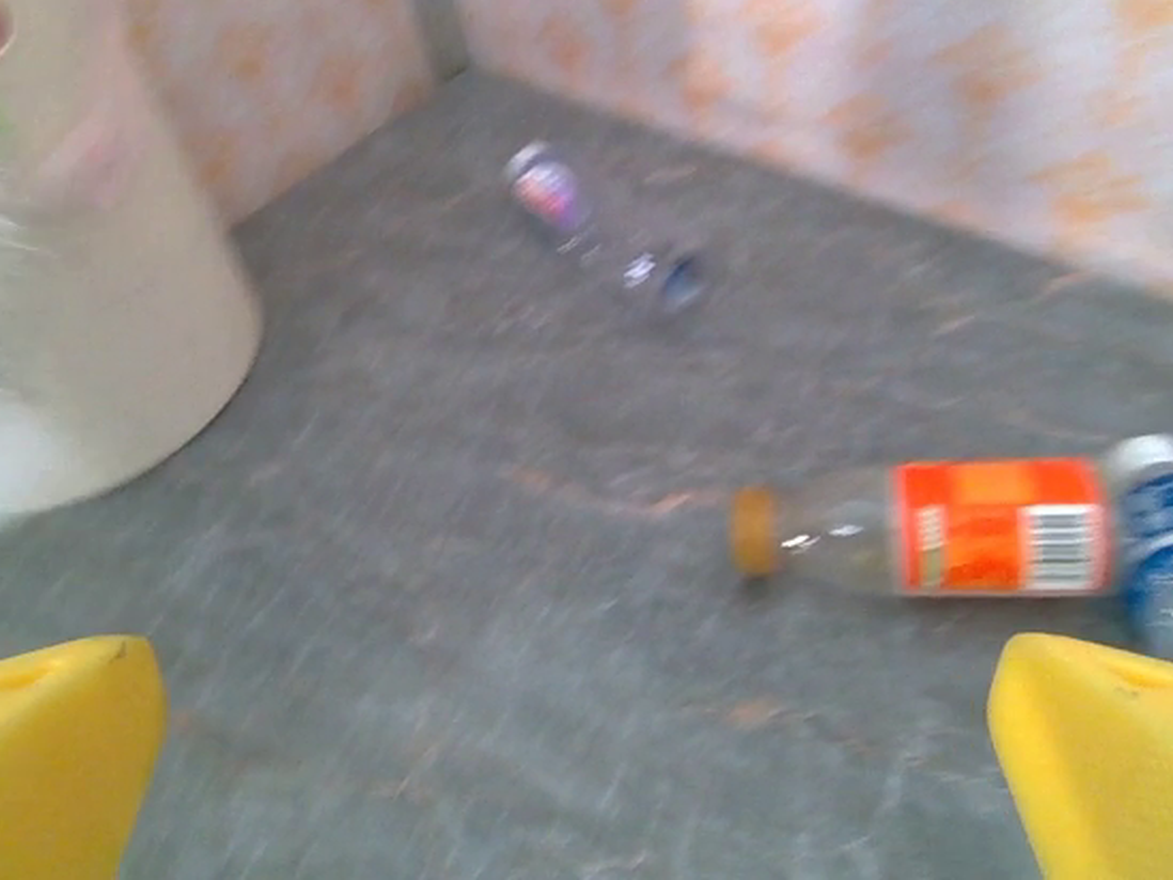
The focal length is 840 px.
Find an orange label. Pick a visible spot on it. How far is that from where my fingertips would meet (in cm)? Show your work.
Where the fingertips would meet: at (576, 674), depth ≈ 9.3 cm
Orange label: at (1003, 526), depth ≈ 33.7 cm
Forward = object depth − fingertip depth = 33.7 − 9.3 = 24.4 cm
Right of the fingertips ≈ 17.4 cm
Down from the fingertips ≈ 3.2 cm
Distance = √(forward² + right² + down²) = √(24.4² + 17.4² + 3.2²) = 30.1 cm
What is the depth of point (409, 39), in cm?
79.9
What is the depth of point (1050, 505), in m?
0.334
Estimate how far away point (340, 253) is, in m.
0.632
